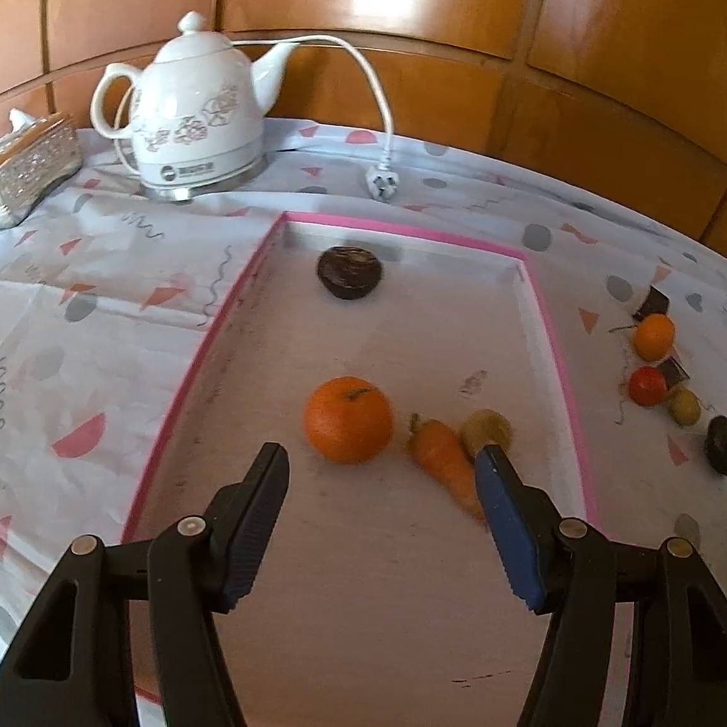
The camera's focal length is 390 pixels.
Would the claim 'the white kettle sits to the left of the yellow fruit located at <685, 405> from the camera's view' be accurate?
[A] no
[B] yes
Answer: [B] yes
Suppose you stand behind the camera facing the same way. Which shoulder, left or right, is the red fruit located at <647, 385> closer to?
[A] left
[B] right
Answer: [B] right
In a right-to-left scan of the image, is the white kettle met after or before the midpoint?
[A] after
[B] before
Answer: [A] after
The arm nudges the dark round fruit located at <349, 271> directly toward the yellow fruit located at <685, 405>. In which image direction does the dark round fruit located at <349, 271> move, right or left?
[A] left
[B] right
Answer: [B] right
If the red fruit located at <647, 385> tows the carrot behind it, which way is the pair heading in the image, right or left?
[A] right
[B] left
Answer: [A] right
From the camera's own point of view, is the small tan fruit located at <485, 427> toward its left or right?
[A] left
[B] right
Answer: [B] right
